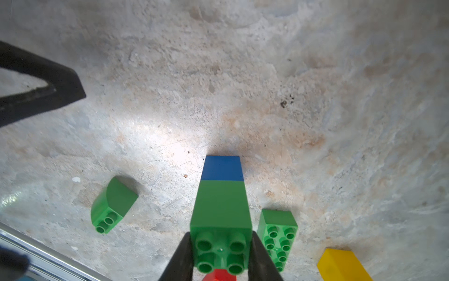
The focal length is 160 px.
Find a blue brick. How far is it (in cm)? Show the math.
Pixel: (222, 167)
Endpoints: (203, 168), (241, 168)
Size in the image = 241 - 203 = 38 px
True size: about 3.1 cm
Distance from the camera = focal length * true size / size in the image = 160 * 3.1 / 38 = 13.1 cm
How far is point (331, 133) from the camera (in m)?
0.136
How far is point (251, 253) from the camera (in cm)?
7.8
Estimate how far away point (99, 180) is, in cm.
16.6
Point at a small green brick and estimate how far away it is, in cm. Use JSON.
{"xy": [221, 211], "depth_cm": 8.8}
